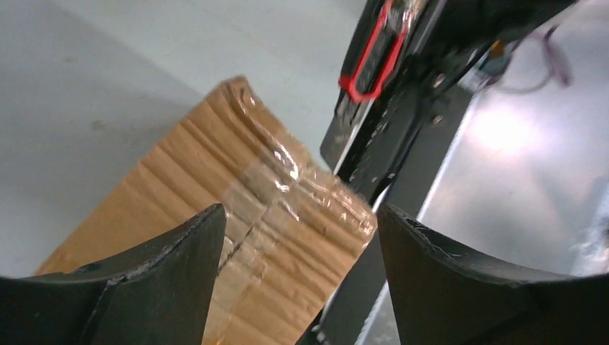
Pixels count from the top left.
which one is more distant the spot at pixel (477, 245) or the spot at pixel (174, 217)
the spot at pixel (477, 245)

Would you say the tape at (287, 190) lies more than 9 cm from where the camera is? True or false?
true

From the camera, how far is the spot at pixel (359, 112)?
18.8 cm

